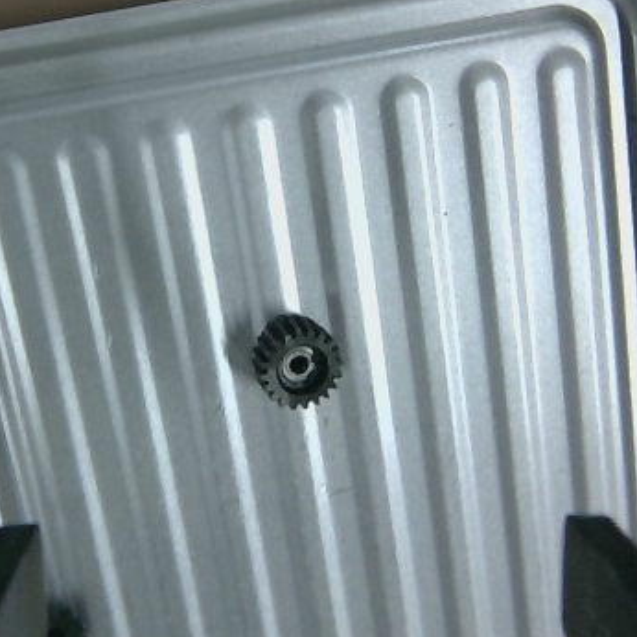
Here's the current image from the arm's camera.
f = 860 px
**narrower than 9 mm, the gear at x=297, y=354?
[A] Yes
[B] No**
[B] No

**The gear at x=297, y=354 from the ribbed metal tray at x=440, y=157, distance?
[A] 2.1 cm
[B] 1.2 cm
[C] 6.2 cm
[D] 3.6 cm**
[C] 6.2 cm

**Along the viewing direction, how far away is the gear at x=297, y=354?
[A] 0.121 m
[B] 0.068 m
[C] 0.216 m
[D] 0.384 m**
[C] 0.216 m

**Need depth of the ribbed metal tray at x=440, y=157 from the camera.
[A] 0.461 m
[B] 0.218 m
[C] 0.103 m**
[B] 0.218 m

